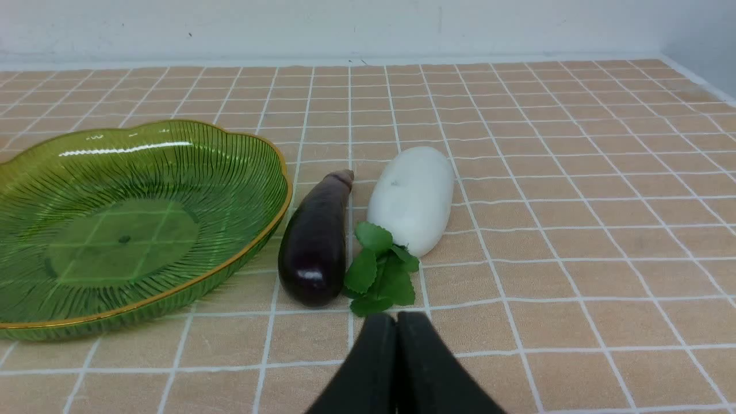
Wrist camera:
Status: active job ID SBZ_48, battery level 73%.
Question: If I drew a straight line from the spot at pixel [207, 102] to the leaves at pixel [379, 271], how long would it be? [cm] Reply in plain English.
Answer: Straight-line distance, the spot at pixel [207, 102] to the leaves at pixel [379, 271]: 37.9 cm.

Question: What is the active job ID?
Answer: The active job ID is SBZ_48.

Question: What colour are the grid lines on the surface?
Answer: White

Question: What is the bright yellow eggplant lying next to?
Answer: The eggplant is dark purple, not yellow; it lies next to a white rounded object and green leaves.

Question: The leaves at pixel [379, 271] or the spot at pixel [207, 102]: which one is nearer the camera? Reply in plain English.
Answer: Looking at the leaves at pixel [379, 271] and the spot at pixel [207, 102], the camera sits closer to the leaves at pixel [379, 271].

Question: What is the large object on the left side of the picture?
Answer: It is a shallow green dish with a ribbed rim.

